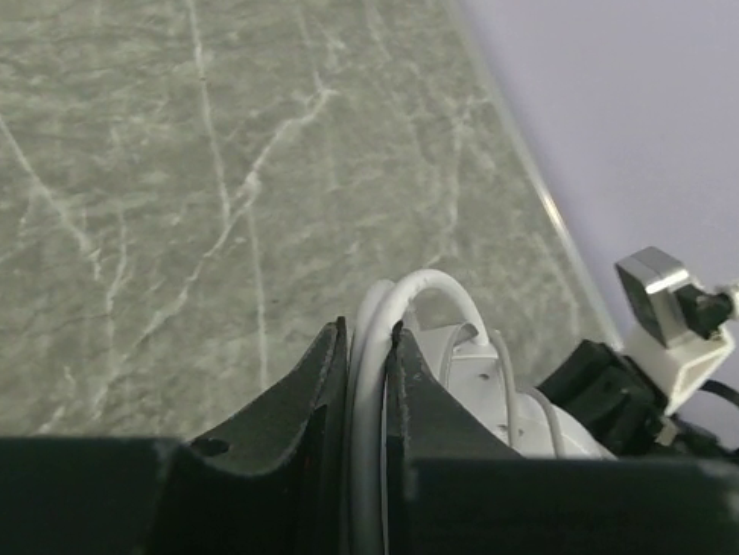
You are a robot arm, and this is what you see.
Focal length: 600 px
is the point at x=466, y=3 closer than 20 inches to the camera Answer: Nope.
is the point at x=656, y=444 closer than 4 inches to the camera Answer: Nope.
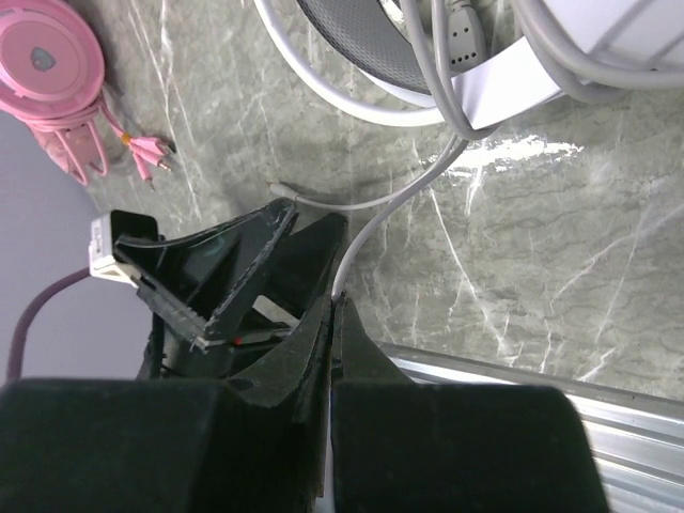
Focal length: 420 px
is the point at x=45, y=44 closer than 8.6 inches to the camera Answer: Nope.
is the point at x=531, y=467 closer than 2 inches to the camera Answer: Yep.
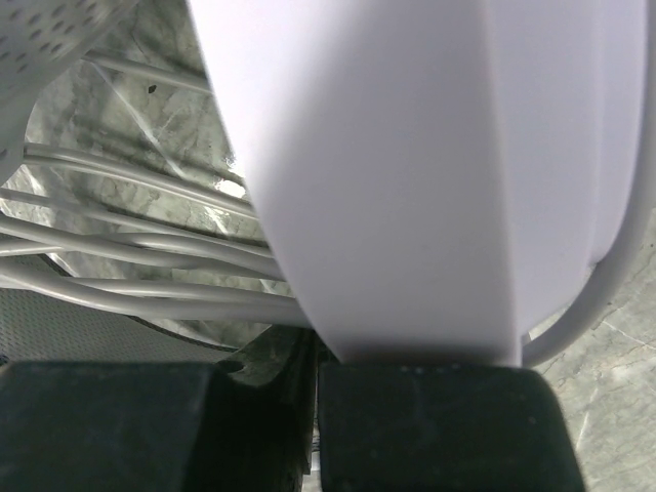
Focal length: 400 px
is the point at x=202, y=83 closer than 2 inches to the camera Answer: Nope.
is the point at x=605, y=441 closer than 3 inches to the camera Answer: Nope.
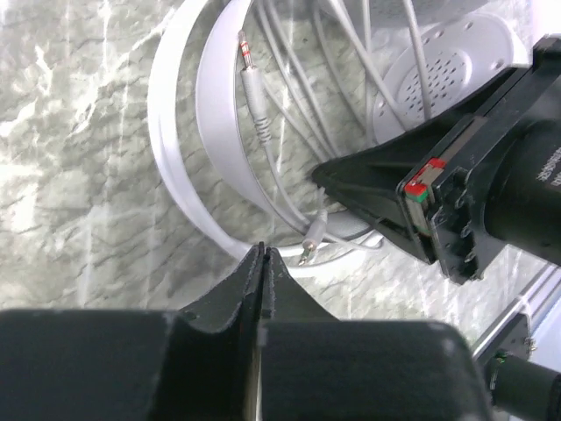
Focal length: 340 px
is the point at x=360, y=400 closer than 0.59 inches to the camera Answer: Nope.
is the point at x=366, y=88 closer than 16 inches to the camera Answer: Yep.
